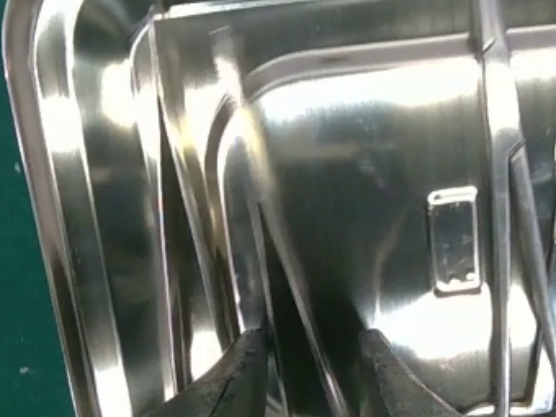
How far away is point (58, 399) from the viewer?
165mm

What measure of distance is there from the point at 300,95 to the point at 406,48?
2.6 cm

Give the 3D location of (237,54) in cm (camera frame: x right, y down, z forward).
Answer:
(-0.9, -3.5, 14.7)

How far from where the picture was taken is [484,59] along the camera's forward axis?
0.141m

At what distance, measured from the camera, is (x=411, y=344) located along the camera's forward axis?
154mm

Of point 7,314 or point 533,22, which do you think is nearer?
point 533,22

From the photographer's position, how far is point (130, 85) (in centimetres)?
15.1

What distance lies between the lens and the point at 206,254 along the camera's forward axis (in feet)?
0.511

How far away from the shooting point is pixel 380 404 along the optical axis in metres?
0.095

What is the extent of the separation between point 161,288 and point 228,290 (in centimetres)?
1.6

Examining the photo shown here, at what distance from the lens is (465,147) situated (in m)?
0.145

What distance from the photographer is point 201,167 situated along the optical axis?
0.152 metres

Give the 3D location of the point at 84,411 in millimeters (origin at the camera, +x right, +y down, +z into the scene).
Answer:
(-48, 51, 163)

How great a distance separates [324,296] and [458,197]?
0.040 m

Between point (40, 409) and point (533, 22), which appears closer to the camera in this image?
point (533, 22)

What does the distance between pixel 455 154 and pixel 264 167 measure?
45 mm

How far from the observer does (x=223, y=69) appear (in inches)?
5.83

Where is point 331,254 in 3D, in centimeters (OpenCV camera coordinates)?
(1.3, 1.1, 15.3)

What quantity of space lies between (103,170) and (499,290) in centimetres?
9.8

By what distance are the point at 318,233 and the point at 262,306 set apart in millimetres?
23
